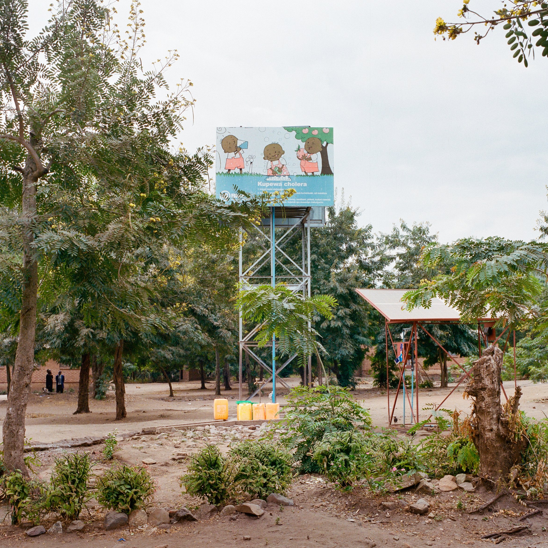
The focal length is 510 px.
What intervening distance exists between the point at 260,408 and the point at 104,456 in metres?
6.37

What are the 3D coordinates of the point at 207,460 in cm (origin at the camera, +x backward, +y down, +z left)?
(-539, 198, 71)

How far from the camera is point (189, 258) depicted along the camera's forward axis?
20390mm

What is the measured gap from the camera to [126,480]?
17.3 feet

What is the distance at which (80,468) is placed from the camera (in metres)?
5.30

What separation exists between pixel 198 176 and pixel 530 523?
534cm

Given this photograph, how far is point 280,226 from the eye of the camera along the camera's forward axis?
21.0 metres

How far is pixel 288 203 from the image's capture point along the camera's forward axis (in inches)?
719

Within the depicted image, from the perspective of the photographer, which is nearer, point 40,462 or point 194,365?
point 40,462

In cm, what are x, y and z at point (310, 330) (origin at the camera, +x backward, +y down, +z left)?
(-563, 63, -40)

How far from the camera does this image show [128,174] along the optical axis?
5870 mm

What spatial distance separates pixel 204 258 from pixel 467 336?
1483 centimetres

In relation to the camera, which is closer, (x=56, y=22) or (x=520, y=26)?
(x=520, y=26)

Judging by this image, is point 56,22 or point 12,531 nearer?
point 12,531

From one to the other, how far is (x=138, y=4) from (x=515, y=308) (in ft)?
20.8

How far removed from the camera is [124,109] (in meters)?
6.44

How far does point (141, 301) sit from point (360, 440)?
3.29 meters

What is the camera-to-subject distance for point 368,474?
19.5 feet

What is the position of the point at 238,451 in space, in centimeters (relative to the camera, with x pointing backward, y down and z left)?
(-580, 202, 41)

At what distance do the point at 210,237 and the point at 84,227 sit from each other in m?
1.42

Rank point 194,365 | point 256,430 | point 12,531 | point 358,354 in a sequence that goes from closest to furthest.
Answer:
point 12,531
point 256,430
point 358,354
point 194,365

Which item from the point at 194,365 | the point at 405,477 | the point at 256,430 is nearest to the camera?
the point at 405,477

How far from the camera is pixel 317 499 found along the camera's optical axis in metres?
5.95
